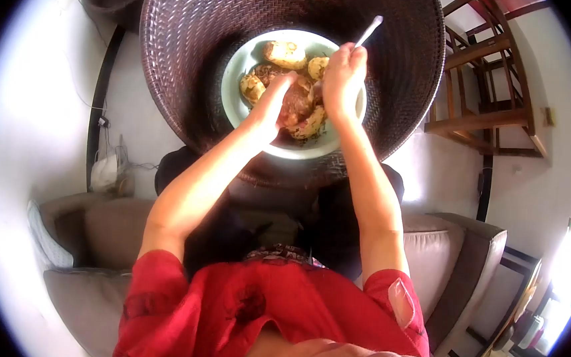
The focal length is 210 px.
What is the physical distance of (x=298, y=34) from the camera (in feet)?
1.197

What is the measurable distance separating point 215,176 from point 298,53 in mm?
303

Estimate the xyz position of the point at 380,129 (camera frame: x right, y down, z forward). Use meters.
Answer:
(0.244, -0.126, 0.474)

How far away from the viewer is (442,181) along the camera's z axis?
95.0 centimetres

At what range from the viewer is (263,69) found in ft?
1.312

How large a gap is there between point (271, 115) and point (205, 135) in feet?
0.618

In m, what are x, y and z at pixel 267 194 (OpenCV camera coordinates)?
(-0.071, 0.064, 0.816)

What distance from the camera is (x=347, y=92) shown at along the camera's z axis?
0.881 ft

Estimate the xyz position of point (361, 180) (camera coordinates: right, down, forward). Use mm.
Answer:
(125, 3, 320)

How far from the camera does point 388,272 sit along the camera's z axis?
9.80 inches

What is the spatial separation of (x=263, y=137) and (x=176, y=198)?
169 millimetres

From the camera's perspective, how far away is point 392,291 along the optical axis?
209 mm

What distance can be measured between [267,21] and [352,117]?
1.281 feet

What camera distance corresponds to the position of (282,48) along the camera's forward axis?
35.3cm

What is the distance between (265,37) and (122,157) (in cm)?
83.8

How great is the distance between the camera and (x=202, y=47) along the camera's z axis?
35.8cm

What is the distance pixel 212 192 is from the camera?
0.315m

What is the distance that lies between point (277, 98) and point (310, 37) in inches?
8.81
